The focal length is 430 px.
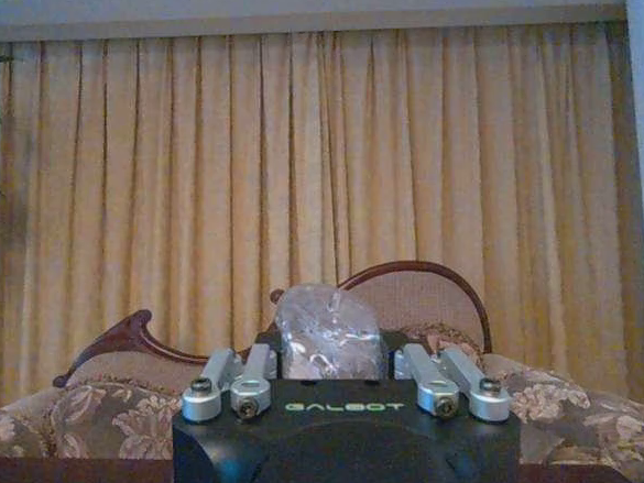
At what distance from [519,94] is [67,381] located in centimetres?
252.7

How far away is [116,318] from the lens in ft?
7.29

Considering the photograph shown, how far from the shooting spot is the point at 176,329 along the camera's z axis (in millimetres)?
2208

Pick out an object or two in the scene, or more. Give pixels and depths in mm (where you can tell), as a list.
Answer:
- curtain (292, 175): 2242 mm
- bottle (330, 333)

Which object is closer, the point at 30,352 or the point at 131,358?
the point at 131,358

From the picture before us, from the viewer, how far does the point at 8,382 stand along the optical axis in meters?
2.21

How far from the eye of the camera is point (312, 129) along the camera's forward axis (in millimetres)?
2247

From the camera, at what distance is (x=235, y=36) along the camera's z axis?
2.34 metres

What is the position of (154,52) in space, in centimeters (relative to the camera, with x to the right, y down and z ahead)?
(-92.3, -104.6, 234.2)

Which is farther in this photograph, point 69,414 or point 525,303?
point 525,303

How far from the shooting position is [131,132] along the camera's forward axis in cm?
230.5

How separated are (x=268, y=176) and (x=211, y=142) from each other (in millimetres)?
362

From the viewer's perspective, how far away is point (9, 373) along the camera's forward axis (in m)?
2.21

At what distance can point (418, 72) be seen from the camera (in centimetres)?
233.6

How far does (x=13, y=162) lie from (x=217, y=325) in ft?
4.74

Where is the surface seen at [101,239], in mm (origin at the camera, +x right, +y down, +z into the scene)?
(-1186, -12, 2279)

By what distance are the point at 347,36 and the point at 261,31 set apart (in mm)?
466

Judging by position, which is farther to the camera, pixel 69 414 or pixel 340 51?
pixel 340 51
